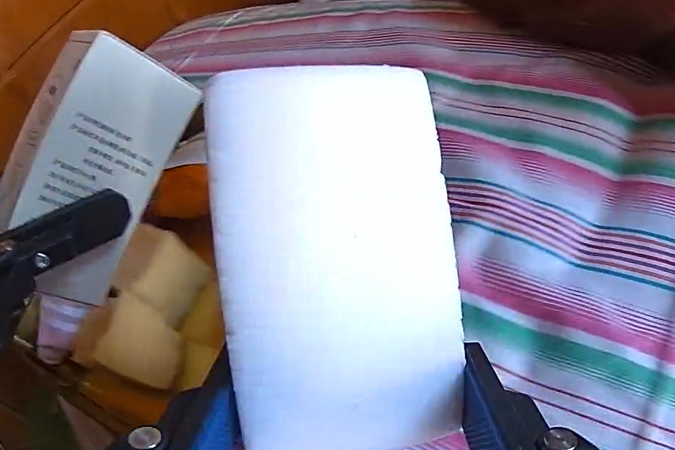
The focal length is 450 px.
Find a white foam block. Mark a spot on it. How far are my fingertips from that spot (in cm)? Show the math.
Where the fingertips would meet: pixel (352, 344), depth: about 12.9 cm
White foam block: pixel (330, 216), depth: about 10.2 cm
Ahead = object depth - fingertip depth = 10.2 - 12.9 = -2.7 cm
Right of the fingertips: about -0.5 cm
Down from the fingertips: about -3.7 cm
Straight-line distance = sqrt(ahead^2 + right^2 + down^2) = sqrt((-2.7)^2 + (-0.5)^2 + (-3.7)^2) = 4.6 cm
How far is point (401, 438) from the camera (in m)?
0.10
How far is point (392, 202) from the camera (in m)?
0.10
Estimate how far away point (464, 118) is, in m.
0.31
